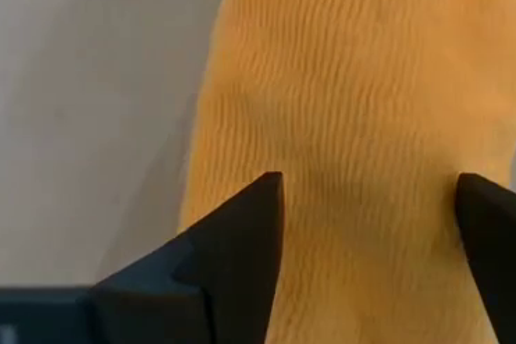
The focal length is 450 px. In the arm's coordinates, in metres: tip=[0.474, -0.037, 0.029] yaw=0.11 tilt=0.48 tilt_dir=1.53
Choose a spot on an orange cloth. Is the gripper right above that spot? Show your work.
Orange cloth: at (390, 109)
Where the gripper would land: (364, 198)
Offset right in the picture ≈ 0.005 m
Offset up in the picture ≈ 0.022 m
Picture right, in the arm's axes = (cos(yaw), sin(yaw)) = (cos(0.11), sin(0.11)) = (0.994, 0.110)
Picture up, in the arm's axes = (-sin(yaw), cos(yaw)) = (-0.110, 0.994)
Move = offset right × picture right + offset up × picture up = 0.005 × (0.994, 0.110) + 0.022 × (-0.110, 0.994) = (0.003, 0.022) m
Goal = tip + move = (0.474, -0.037) + (0.003, 0.022) = (0.477, -0.015) m
Distance to move = √(0.003² + 0.022²) = 0.022 m
Lined up (within 0.02 m)? 0.022 ≥ 0.02, so no
